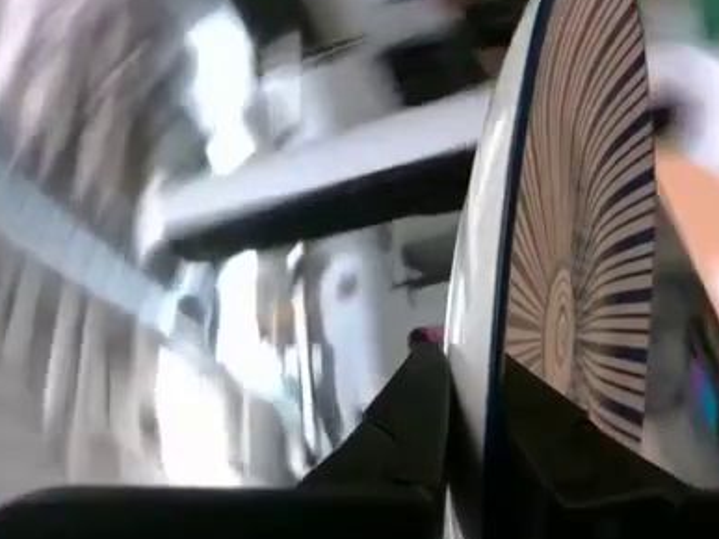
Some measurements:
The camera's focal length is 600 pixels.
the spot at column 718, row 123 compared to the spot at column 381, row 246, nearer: spot at column 718, row 123
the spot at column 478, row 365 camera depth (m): 0.08
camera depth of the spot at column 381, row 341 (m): 4.30
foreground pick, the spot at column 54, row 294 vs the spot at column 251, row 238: spot at column 251, row 238
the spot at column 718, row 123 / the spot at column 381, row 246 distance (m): 3.47
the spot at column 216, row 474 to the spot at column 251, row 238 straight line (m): 2.60
